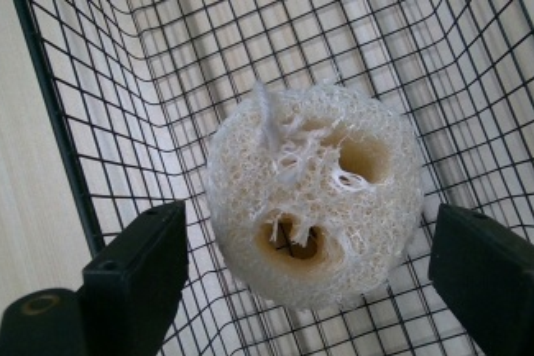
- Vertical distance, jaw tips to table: 6 cm
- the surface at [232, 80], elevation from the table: 0 cm
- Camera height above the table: 18 cm
